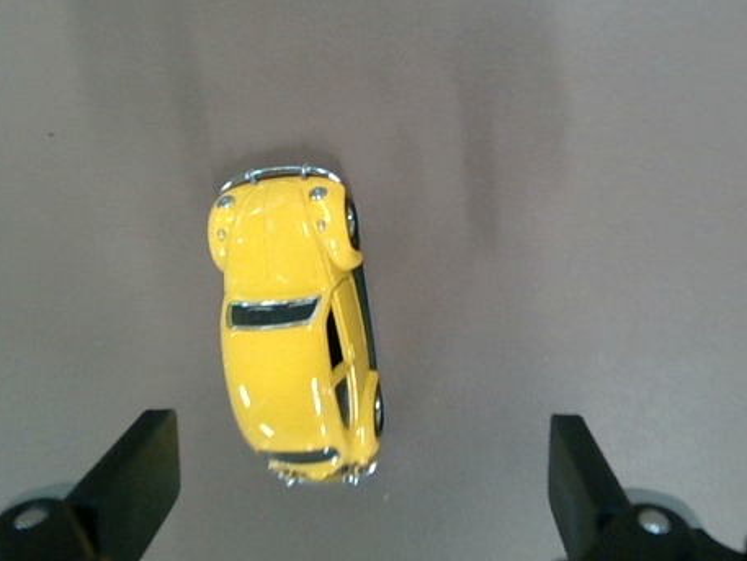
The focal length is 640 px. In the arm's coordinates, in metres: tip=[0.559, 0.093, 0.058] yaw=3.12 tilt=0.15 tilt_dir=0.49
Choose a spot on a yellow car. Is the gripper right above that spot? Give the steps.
Yellow car: at (299, 362)
Spot straight below the gripper: (399, 339)
Gap right in the picture ≈ -0.025 m
Gap up in the picture ≈ 0.006 m, after correcting for the viewing angle (in raw pixels, the point is below the landing spot)
Picture right, in the arm's axes = (cos(yaw), sin(yaw)) = (cos(3.12), sin(3.12)) = (-1.000, 0.022)
Picture up, in the arm's axes = (-sin(yaw), cos(yaw)) = (-0.022, -1.000)
Move = gap right × picture right + gap up × picture up = -0.025 × (-1.000, 0.022) + 0.006 × (-0.022, -1.000) = (0.025, -0.007) m
Target = tip + move = (0.559, 0.093) + (0.025, -0.007) = (0.584, 0.086) m
Length of the move = √(0.025² + (-0.007)²) = 0.026 m
Lined up (within 0.02 m)? 0.026 ≥ 0.02, so no
